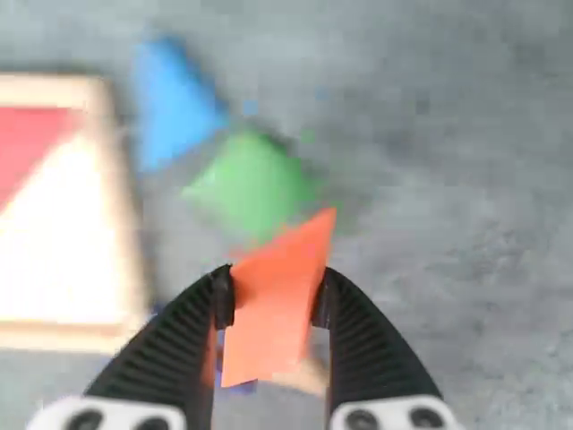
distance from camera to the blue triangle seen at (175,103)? about 5.6 inches
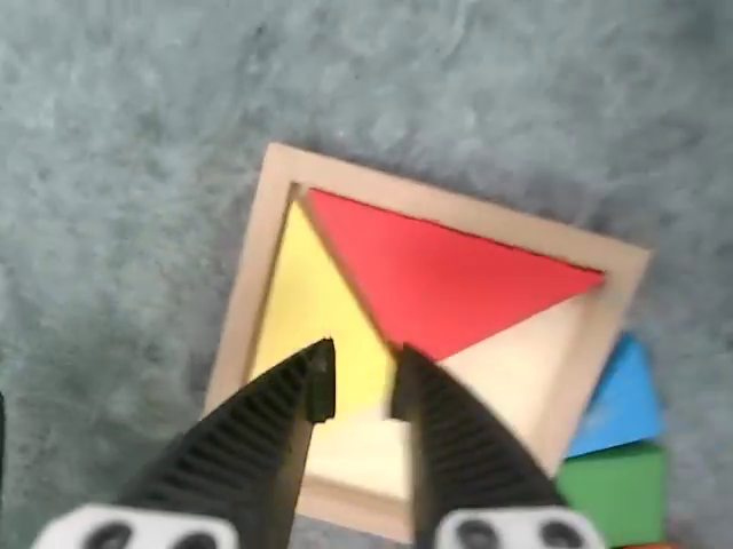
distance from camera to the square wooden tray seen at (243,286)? about 6.8 inches
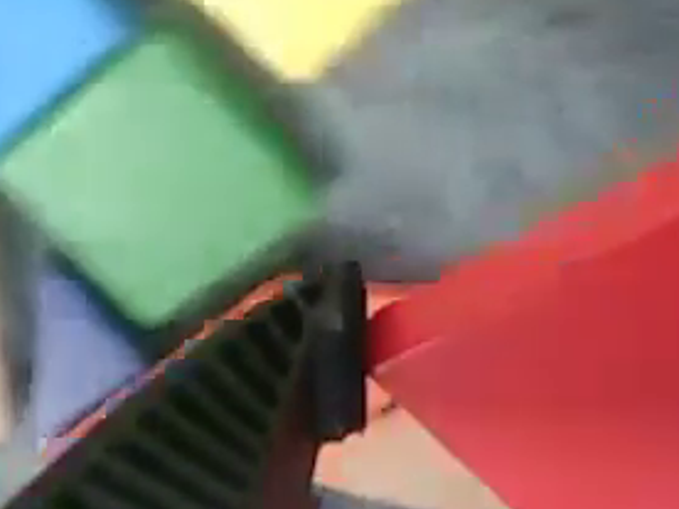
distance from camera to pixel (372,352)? about 4.6 inches
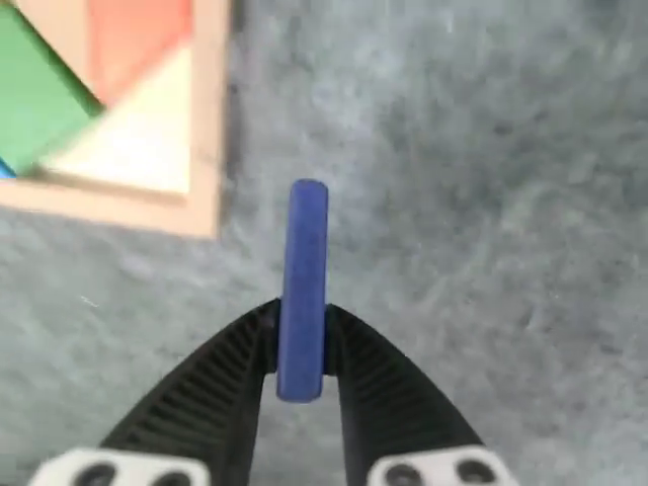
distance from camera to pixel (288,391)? about 4.3 inches
